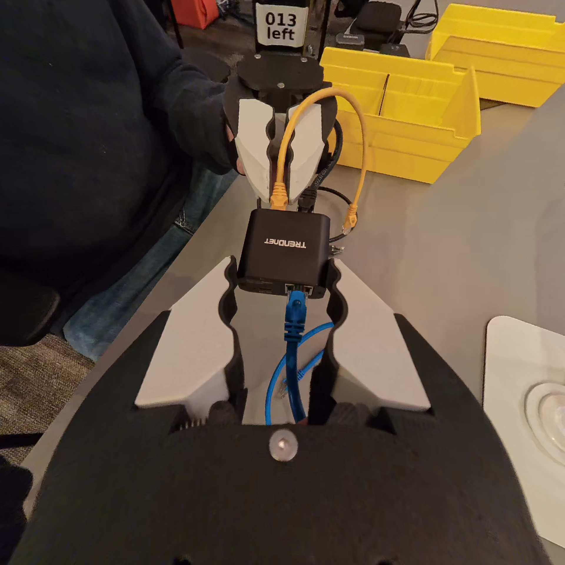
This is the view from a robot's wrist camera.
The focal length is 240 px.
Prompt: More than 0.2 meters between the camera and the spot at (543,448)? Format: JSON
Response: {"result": true}

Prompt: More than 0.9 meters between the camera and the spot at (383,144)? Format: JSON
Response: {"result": false}

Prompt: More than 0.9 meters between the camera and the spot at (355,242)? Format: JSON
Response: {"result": false}

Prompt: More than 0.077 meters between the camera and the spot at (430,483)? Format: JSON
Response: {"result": false}

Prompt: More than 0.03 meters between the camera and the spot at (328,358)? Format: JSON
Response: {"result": true}

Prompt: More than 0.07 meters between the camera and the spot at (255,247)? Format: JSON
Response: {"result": true}

